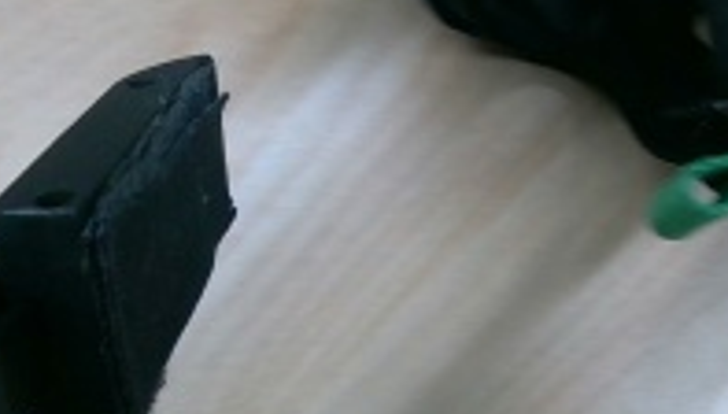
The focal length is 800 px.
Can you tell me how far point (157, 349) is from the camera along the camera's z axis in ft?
0.290

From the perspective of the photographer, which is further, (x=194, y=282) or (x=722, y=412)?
(x=722, y=412)

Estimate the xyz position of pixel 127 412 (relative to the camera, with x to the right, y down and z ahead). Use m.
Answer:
(-0.023, 0.020, 0.082)

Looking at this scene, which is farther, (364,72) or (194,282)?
(364,72)

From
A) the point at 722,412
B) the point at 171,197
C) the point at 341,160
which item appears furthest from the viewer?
the point at 341,160

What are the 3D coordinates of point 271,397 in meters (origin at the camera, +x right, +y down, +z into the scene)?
(-0.017, 0.035, 0.154)

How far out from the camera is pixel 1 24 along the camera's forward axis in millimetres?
184

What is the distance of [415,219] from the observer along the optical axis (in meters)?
0.165

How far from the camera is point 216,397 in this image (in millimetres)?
155

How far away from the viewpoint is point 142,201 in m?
0.083

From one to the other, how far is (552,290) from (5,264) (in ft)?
0.360

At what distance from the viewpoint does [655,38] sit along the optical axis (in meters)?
0.143

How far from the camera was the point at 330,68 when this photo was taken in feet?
0.583

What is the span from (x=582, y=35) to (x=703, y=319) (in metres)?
0.061

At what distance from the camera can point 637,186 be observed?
0.166m

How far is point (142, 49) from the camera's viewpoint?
0.593 ft

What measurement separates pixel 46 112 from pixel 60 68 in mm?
11

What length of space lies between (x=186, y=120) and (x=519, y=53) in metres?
0.098

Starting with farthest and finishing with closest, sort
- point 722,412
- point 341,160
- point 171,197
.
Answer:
point 341,160 → point 722,412 → point 171,197

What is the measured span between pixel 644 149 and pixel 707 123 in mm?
20

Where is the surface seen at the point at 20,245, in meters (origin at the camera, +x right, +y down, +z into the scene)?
(-0.030, 0.003, 0.074)

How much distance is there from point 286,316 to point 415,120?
0.162 ft
